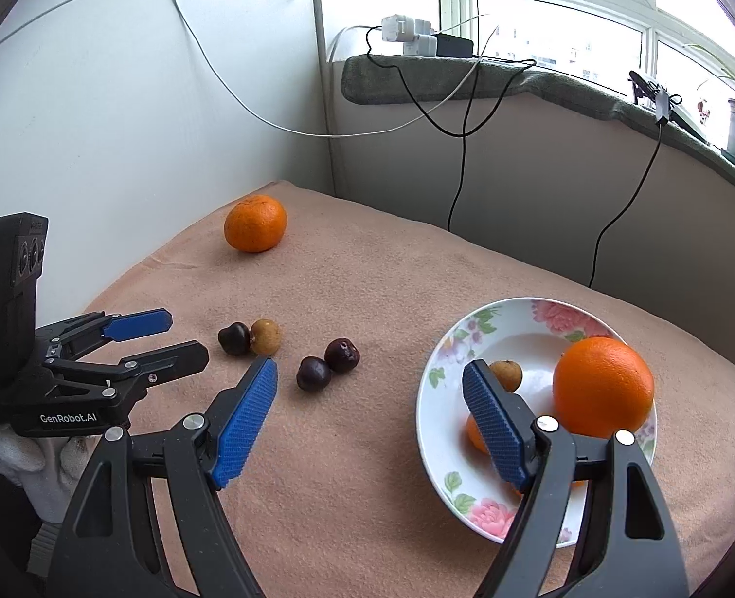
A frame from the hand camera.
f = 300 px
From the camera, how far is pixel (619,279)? Roughly 12.9 in
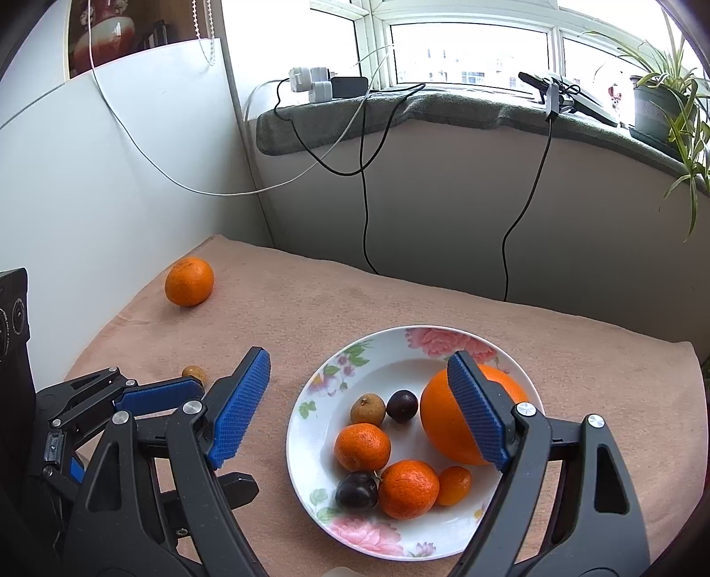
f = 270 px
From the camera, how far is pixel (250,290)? Roughly 13.2 in
